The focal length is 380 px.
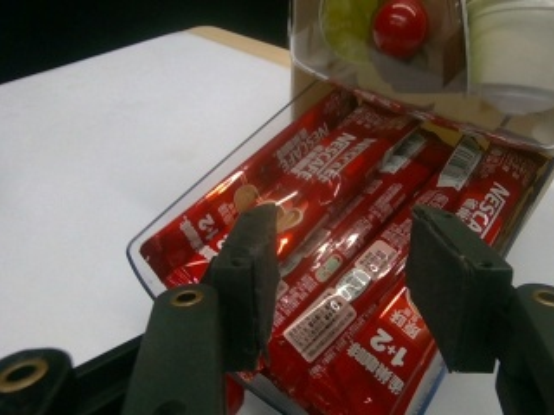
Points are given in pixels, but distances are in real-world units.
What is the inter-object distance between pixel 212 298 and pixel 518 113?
130 mm

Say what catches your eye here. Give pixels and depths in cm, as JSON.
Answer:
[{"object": "white cup", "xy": [539, 42], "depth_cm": 11.5}, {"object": "red knob", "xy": [402, 26], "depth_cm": 11.5}]

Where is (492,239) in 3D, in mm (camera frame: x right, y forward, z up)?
(86, 142, -13)

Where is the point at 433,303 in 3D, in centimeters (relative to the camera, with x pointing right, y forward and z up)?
(3.5, 8.1, -2.1)

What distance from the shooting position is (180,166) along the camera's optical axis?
0.965 feet

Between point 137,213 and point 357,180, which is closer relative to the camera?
point 357,180

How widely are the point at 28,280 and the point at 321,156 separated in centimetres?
17.6

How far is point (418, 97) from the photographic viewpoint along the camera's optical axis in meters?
0.144

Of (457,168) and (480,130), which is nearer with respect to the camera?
(480,130)

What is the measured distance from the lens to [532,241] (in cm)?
23.2

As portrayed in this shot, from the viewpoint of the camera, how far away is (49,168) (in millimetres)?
295

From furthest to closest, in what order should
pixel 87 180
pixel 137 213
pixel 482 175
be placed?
pixel 87 180
pixel 137 213
pixel 482 175

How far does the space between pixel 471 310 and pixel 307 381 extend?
0.072 m

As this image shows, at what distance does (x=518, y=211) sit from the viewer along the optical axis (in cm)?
14.9

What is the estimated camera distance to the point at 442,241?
0.080 metres

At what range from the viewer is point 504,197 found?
0.488ft

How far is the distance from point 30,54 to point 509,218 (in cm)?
57.7

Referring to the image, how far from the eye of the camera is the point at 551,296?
63 mm
